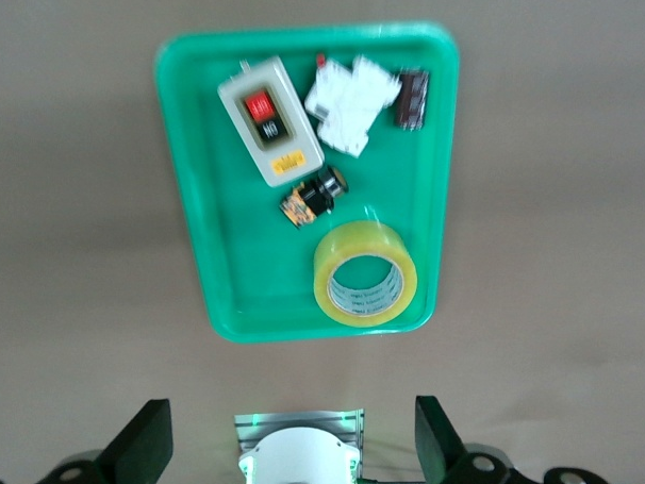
I need to know which is nearer the camera, pixel (261, 389) or pixel (179, 212). Answer in a sentence.
Answer: In the depth comparison of pixel (261, 389) and pixel (179, 212), the closer one is pixel (179, 212).
What's the z-distance of pixel (337, 307) from the camera? I need it in mm. Answer in a sentence.
Answer: Along the camera's viewing axis, pixel (337, 307) is 455 mm out.
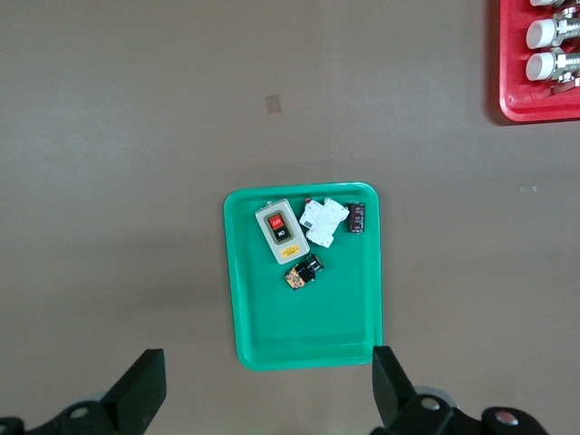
I need to know which is nearer the camera, pixel (82, 120) or pixel (116, 395). Answer in a sentence.
Answer: In the depth comparison of pixel (82, 120) and pixel (116, 395), the closer one is pixel (116, 395).
What's the z-distance of pixel (162, 191) from the camera? I need it in mm. Answer in a sentence.
Answer: Along the camera's viewing axis, pixel (162, 191) is 616 mm out.
